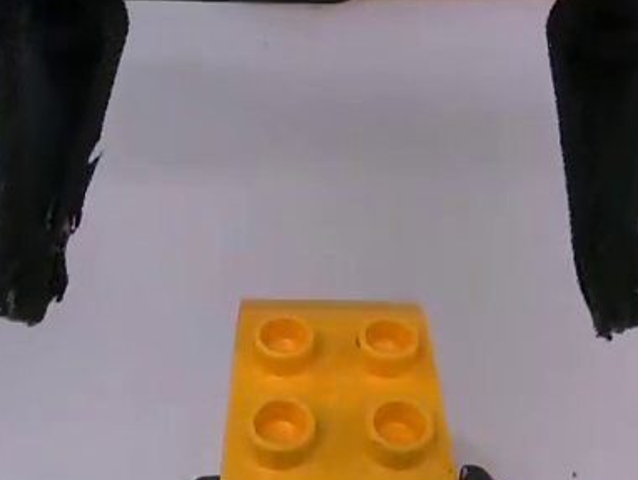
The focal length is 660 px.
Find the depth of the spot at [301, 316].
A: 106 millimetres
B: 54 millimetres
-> A
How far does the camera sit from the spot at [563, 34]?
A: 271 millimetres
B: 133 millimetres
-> B
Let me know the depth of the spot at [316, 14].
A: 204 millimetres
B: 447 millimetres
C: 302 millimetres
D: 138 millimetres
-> B
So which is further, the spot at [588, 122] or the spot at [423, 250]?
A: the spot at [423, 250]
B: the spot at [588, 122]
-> A
